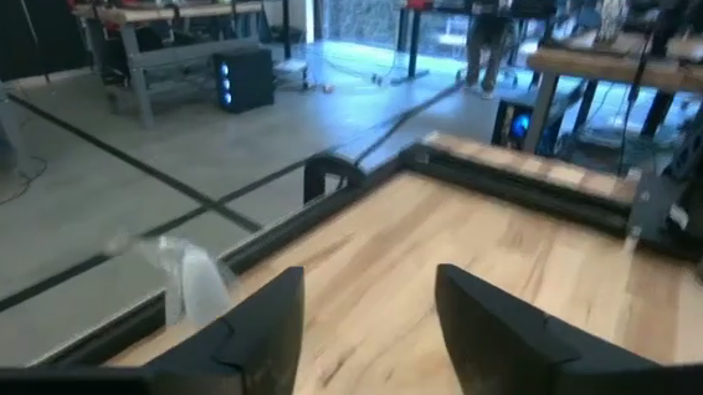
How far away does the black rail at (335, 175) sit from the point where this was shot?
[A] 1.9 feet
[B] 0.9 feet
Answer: A
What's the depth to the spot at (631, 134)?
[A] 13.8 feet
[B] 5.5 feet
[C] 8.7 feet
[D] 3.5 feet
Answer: C
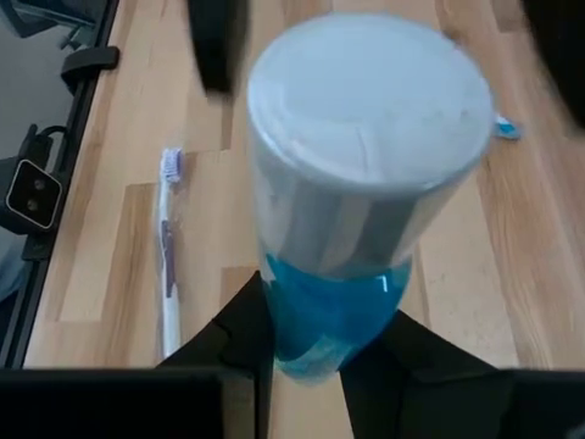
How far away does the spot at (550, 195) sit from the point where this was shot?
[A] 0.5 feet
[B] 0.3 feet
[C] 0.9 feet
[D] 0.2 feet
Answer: C
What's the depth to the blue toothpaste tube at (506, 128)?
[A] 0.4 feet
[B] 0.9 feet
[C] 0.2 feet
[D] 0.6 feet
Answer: B
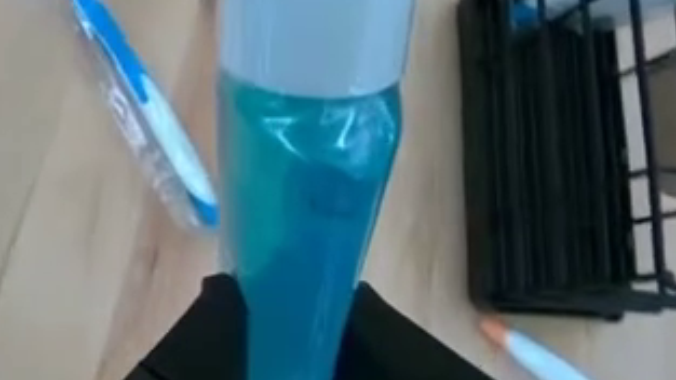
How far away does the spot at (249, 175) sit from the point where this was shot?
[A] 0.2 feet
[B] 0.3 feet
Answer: B
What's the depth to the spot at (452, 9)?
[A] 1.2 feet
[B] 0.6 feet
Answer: A
